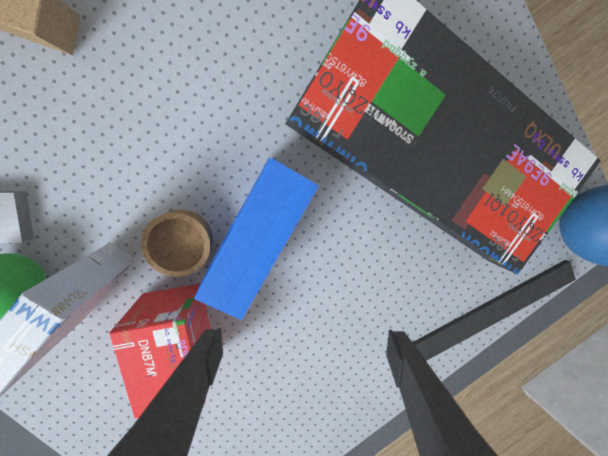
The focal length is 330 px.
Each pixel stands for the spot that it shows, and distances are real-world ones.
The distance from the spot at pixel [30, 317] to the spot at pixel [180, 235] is 11 cm.
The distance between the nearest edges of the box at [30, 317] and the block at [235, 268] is 5 cm.
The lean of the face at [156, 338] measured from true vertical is 90 degrees.
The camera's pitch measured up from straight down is 14 degrees.
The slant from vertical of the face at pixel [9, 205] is 89 degrees.
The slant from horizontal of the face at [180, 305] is 90 degrees.
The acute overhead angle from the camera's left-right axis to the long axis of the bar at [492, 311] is 27 degrees.
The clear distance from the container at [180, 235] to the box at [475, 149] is 9 cm.
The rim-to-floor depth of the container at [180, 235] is 2 cm.
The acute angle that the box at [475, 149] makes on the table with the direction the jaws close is 32 degrees.
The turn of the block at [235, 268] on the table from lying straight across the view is 60 degrees.
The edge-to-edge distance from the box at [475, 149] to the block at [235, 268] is 3 cm.
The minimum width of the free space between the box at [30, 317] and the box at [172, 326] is 2 cm.
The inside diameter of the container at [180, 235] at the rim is 4 cm.
